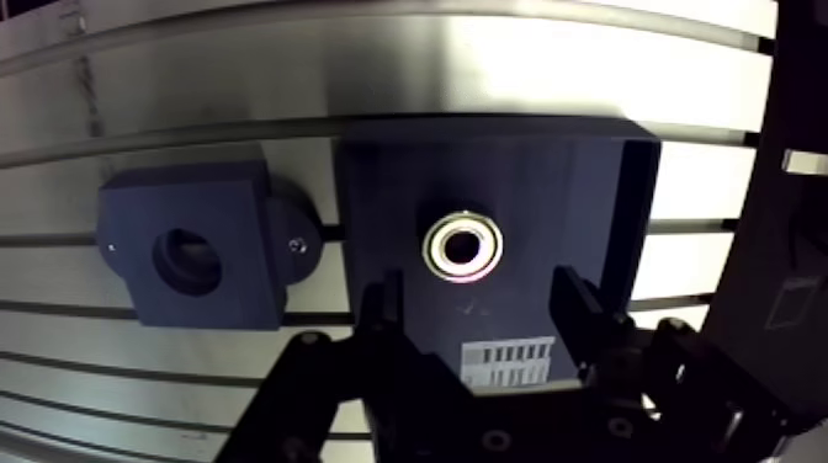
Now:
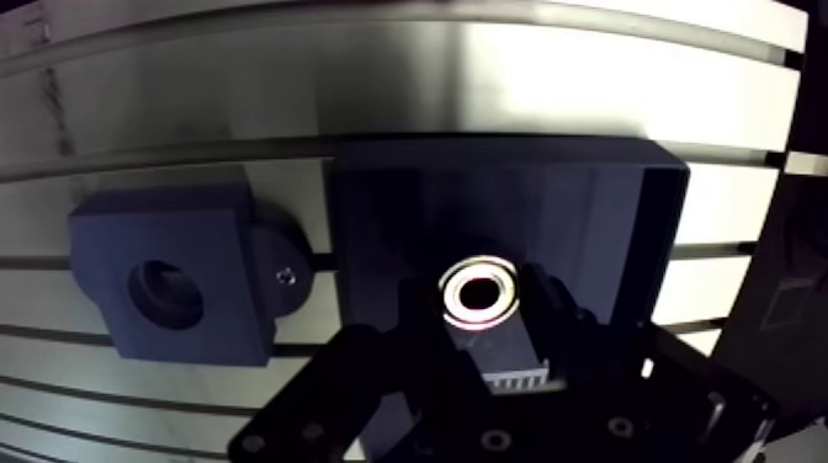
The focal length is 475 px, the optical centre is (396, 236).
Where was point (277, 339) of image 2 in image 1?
[288, 306]
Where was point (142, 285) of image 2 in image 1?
[164, 255]
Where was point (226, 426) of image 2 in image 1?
[236, 398]
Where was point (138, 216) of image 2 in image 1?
[165, 187]
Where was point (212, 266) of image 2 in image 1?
[231, 233]
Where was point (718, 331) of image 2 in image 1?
[706, 307]
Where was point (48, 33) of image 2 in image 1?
[83, 25]
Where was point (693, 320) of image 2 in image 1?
[678, 295]
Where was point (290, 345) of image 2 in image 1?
[299, 313]
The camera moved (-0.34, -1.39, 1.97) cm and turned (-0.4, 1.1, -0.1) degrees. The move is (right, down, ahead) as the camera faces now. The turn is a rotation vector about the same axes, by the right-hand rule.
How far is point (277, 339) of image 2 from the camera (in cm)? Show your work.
In image 1: (288, 306)
Lens distortion: small
Without the rotation = (288, 306) rotated by (0.4, -1.1, 0.1) degrees = (278, 303)
Parallax in y = 303 − 339 = -36 px
Pixels from centre = 303 − 236 = 67 px
Depth = (focal length × move down − pixels from centre × move ahead) / parallax = (475 × (-1.39) − 67 × 1.97) / (-36) = (-660.25 − 131.99) / (-36) = -792.24 / (-36) = 22.0 cm
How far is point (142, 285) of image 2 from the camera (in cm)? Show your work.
In image 1: (164, 255)
Lens distortion: too large to triangulate
Depth by eye ≈ 18.0 cm
